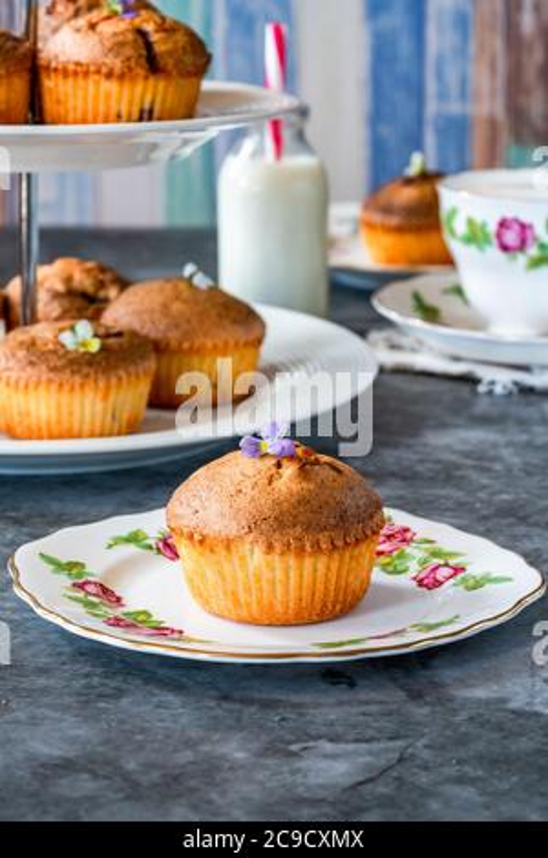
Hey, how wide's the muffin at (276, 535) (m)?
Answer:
0.07 metres
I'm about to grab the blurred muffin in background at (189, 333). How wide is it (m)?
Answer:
0.07 metres
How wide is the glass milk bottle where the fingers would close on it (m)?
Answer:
0.06 metres
